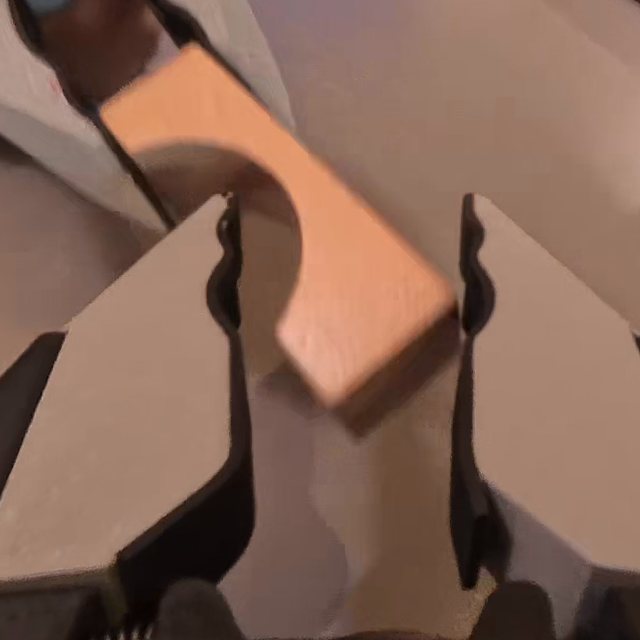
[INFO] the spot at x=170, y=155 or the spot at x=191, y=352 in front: The spot at x=191, y=352.
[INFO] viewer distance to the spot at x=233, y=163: 0.137 m.
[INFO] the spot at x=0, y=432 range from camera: 0.080 m.
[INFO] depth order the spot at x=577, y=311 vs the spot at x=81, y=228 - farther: The spot at x=81, y=228.
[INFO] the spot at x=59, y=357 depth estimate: 0.091 m.
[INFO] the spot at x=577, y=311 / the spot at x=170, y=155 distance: 0.092 m.
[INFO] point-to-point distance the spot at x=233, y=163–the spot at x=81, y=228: 0.126 m.
